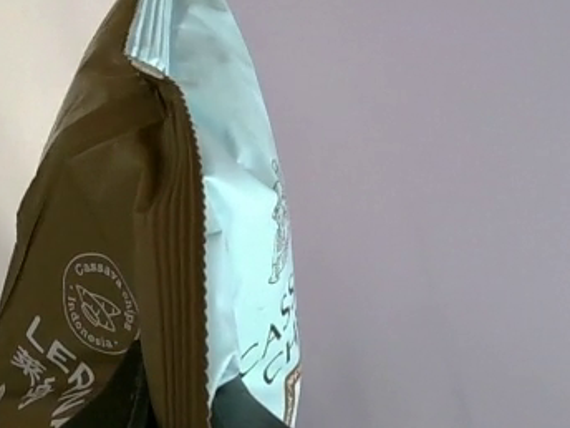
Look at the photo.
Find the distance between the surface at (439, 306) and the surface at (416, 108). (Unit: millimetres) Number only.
208

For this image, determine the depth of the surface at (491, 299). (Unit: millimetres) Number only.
694

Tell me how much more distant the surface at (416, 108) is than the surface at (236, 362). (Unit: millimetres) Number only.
595

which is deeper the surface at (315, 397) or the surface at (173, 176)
surface at (315, 397)

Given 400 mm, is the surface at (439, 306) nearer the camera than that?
No

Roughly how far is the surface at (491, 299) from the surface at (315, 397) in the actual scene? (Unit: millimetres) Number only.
211

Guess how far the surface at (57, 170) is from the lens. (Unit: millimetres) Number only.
130

